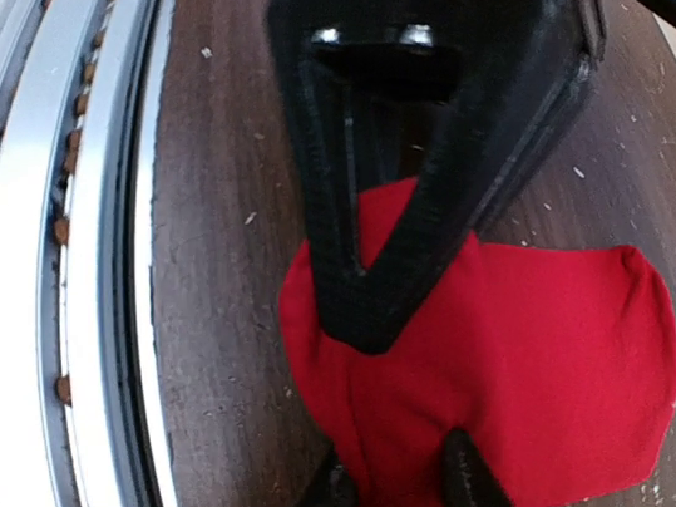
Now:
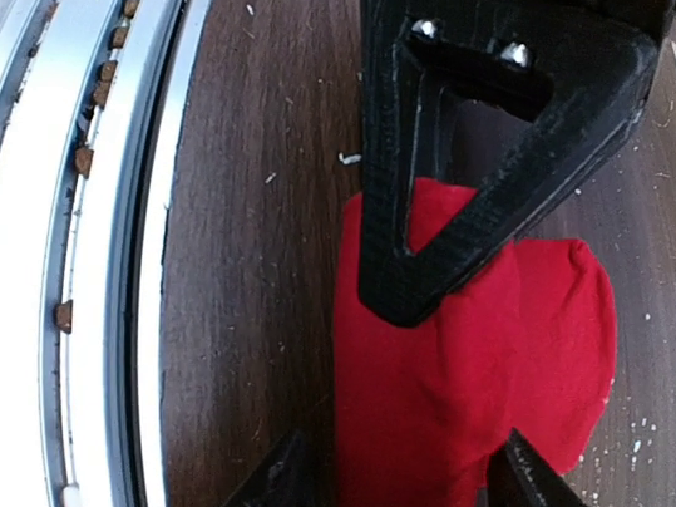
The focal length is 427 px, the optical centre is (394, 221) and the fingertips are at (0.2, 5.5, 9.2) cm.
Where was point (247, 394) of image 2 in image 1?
[259, 446]
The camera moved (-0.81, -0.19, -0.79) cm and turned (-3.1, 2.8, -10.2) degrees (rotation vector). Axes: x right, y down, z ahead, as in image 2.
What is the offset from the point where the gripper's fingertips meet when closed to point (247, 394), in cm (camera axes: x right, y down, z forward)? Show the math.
In image 1: (259, 446)
Lens distortion: too large to triangulate
Depth ~ 9.9 cm
Right of the camera ~ -3.8 cm
Down from the camera ~ 4.4 cm
From the fingertips = (right, down, depth) - fingertips = (-3.8, 4.4, 9.9) - (0.2, 5.5, 9.2) = (-4.0, -1.1, 0.7) cm
If I closed now, would that point be between the fingertips? maybe
